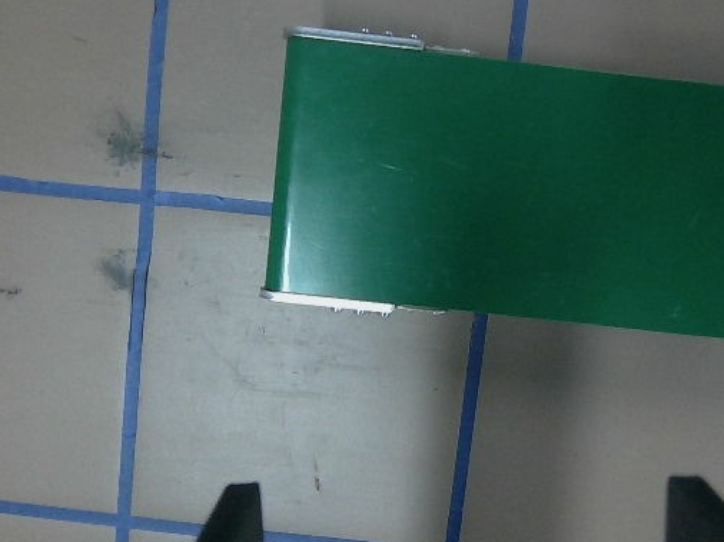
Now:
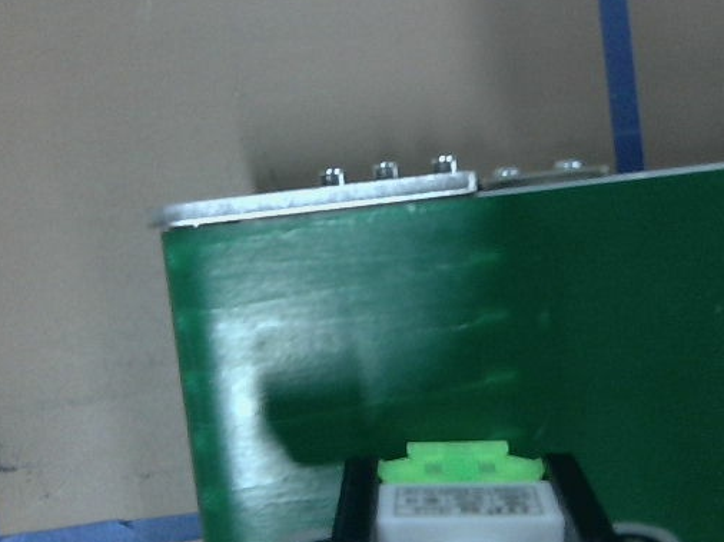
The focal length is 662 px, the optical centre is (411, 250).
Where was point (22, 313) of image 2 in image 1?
[194, 79]
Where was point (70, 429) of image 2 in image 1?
[204, 143]
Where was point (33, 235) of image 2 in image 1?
[208, 40]
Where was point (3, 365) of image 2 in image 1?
[178, 103]
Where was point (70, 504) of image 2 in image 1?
[196, 181]
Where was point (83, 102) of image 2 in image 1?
out of view
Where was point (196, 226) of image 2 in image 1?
[305, 38]
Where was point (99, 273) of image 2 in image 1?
[237, 68]
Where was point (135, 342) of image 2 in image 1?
[247, 107]
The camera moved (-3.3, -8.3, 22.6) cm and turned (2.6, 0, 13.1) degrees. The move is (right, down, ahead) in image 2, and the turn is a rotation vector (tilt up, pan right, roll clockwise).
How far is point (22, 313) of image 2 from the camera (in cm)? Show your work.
Match in image 1: (194, 79)
Lens distortion: small
Without the rotation = (194, 79) rotated by (-2.6, 0, -13.1) degrees = (166, 163)
Disparity in y = 163 - 313 = -150 px
Pixels from centre = 163 - 250 = -87 px
Depth = (focal length * move down - pixels from centre * move ahead) / disparity = (662 * (-8.3) - (-87) * 22.6) / (-150) = (-5494.6 - (-1966.2)) / (-150) = -3528.4 / (-150) = 23.5 cm
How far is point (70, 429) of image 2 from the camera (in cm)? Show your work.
Match in image 1: (204, 143)
Lens distortion: small
Without the rotation = (204, 143) rotated by (-2.6, 0, -13.1) degrees = (190, 223)
Disparity in y = 223 - 429 = -206 px
Pixels from centre = 223 - 250 = -27 px
Depth = (focal length * move down - pixels from centre * move ahead) / disparity = (662 * (-8.3) - (-27) * 22.6) / (-206) = (-5494.6 - (-610.2)) / (-206) = -4884.4 / (-206) = 23.7 cm
